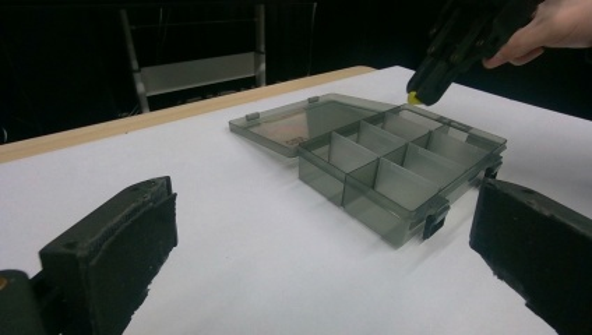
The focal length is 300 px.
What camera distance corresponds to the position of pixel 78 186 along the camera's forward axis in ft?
0.969

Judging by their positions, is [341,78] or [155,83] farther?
[155,83]

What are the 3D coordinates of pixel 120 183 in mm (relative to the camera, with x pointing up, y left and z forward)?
(-16, 176, 302)

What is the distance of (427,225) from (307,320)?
0.394ft

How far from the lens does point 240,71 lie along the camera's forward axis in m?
1.778

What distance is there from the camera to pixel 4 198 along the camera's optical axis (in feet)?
0.906

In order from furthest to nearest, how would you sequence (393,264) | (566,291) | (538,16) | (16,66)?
(16,66) → (538,16) → (393,264) → (566,291)

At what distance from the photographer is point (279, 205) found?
0.286 meters

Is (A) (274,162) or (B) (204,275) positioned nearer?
(B) (204,275)

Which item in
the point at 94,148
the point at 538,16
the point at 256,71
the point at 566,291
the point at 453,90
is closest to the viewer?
the point at 566,291

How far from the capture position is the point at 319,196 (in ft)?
0.983

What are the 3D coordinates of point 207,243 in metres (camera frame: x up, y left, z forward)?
(-0.061, 0.072, 0.245)

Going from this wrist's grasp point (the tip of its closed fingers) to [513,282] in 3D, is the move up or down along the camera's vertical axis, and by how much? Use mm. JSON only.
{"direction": "down", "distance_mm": 21}

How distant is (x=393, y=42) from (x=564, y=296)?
120.5 cm

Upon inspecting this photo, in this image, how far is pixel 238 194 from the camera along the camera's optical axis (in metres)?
0.296

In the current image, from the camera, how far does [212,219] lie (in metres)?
0.266

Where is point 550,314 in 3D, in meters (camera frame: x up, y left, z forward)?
(-0.032, -0.055, 0.065)

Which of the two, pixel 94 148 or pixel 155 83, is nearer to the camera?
pixel 94 148

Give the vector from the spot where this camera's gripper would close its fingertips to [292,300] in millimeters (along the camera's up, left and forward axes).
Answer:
(-84, 12, 93)

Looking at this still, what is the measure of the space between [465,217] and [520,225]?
0.785ft

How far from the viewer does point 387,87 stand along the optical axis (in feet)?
1.829

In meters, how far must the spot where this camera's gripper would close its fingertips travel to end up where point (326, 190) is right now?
0.183

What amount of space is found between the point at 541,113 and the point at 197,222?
55.8cm

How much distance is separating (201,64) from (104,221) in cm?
175.4

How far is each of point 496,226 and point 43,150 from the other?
0.463 meters

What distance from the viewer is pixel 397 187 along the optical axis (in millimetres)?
279

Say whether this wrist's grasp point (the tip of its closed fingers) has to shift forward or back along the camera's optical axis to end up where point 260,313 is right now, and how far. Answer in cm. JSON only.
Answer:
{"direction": "forward", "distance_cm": 8.5}
